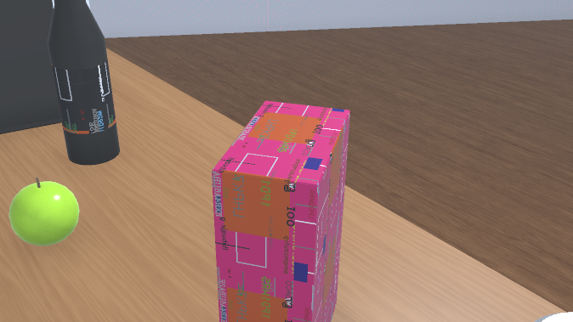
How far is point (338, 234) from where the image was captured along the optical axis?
1.388ft

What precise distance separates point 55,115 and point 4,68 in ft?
0.307

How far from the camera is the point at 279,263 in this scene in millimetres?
336

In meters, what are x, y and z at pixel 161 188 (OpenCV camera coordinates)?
(-0.134, 0.029, 0.622)

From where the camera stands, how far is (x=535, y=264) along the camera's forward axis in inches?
71.87

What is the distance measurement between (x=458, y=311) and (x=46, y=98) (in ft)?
1.797

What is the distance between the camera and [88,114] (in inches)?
25.01

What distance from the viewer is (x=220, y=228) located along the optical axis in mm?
335

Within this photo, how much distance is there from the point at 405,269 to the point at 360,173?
180.0cm

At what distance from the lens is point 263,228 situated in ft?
1.073

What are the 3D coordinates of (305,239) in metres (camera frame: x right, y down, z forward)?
(0.010, 0.043, 0.323)

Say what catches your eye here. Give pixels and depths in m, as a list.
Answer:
- bottle (80,66): 0.609 m
- box (280,238): 0.327 m

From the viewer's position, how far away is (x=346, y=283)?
0.493 m

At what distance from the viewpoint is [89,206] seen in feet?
1.929
